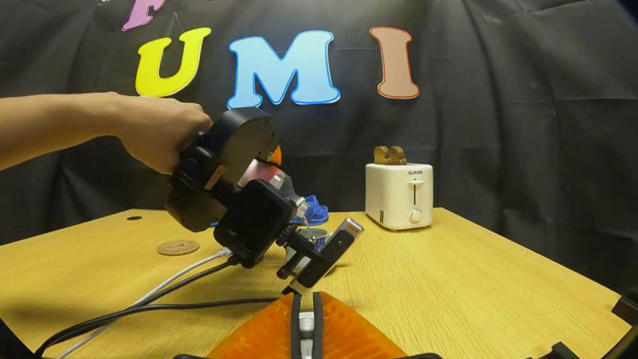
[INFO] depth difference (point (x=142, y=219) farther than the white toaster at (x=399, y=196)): 5.2 in
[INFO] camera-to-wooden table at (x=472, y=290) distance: 10.1 in
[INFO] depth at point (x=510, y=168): 24.8 in
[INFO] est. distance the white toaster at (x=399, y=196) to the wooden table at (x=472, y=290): 12.3 in
